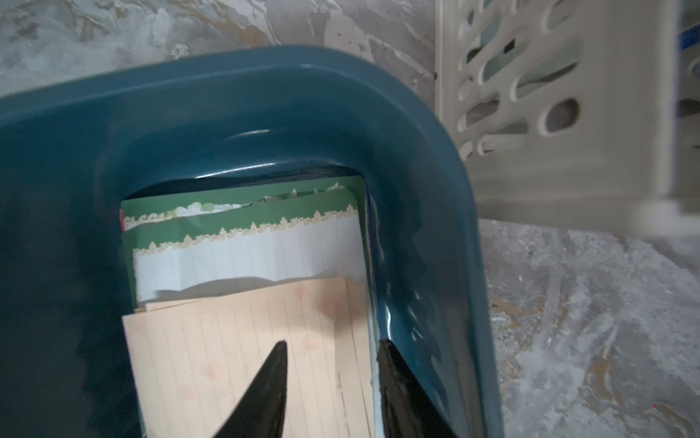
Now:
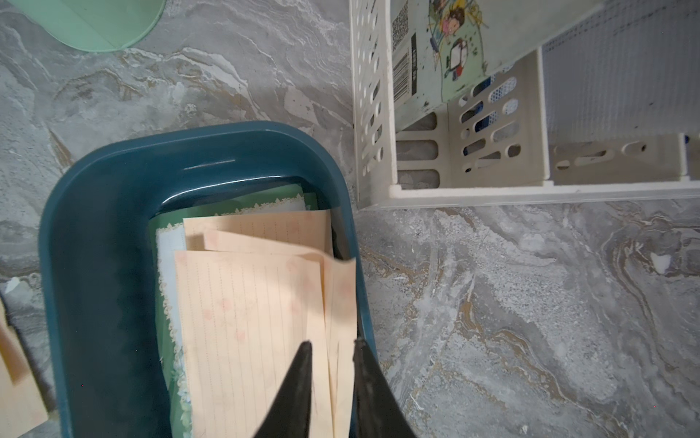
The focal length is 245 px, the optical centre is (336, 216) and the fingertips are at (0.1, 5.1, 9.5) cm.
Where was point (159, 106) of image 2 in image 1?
[133, 48]
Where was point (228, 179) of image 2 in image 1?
[235, 162]
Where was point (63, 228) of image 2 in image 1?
out of view
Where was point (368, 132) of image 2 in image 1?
[489, 80]
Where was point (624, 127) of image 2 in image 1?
out of view
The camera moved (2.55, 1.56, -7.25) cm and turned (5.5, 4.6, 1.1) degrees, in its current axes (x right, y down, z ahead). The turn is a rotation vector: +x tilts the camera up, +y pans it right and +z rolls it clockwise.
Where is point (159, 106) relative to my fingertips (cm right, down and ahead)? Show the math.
In image 1: (133, 48)
Lens distortion: small
Corrected for the turn = (133, 48) rotated by (-5.5, -4.6, -1.1) degrees = (108, 74)
Disparity in x = 108 − 159 = -51 px
Pixels from centre = 108 − 336 = -228 px
Depth = (focal length × move right − pixels from centre × move ahead) / disparity = (245 × 2.55 − (-228) × (-7.25)) / (-51) = (624.75 − 1653) / (-51) = -1028.25 / (-51) = 20.2 cm
Right of the camera ≈ -14.5 cm
Down from the camera ≈ -8.5 cm
Offset = (right, down, depth) − fingertips = (-14.5, -8.5, 20.2) − (0.1, 5.1, 9.5) = (-14.6, -13.6, 10.7) cm
Would the fingertips close on that exact spot? no
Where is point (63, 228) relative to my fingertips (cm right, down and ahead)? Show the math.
In image 1: out of view, so can't triangulate
Estimated depth ≈ 13.4 cm
Right of the camera = (x − centre x) × depth / focal length = (63 − 336) × 13.4 / 245 = -14.9 cm
Down from the camera = (y − centre y) × depth / focal length = (228 − 216) × 13.4 / 245 = 0.7 cm
Offset = (right, down, depth) − fingertips = (-14.9, 0.7, 13.4) − (0.1, 5.1, 9.5) = (-15.0, -4.4, 3.9) cm
Would the fingertips close on that exact spot? no
